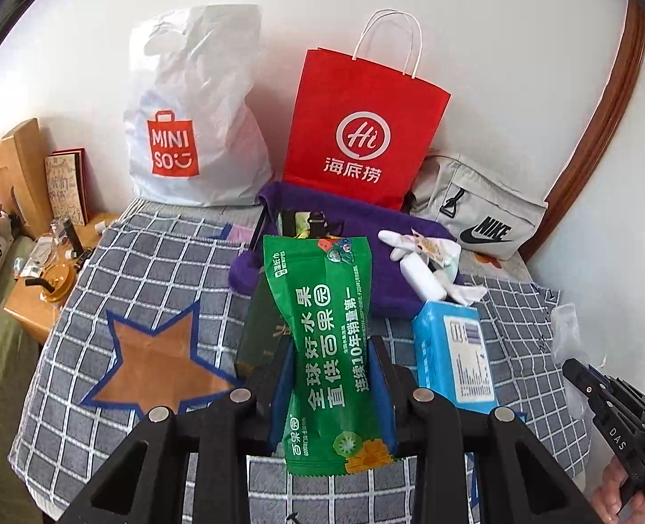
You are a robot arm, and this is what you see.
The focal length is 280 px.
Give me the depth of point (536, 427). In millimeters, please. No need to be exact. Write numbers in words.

two hundred seventy-four millimetres

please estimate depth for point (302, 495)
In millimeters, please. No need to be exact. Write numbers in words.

one hundred ninety-five millimetres

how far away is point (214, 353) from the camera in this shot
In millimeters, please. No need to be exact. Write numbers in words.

two hundred seventy-seven millimetres

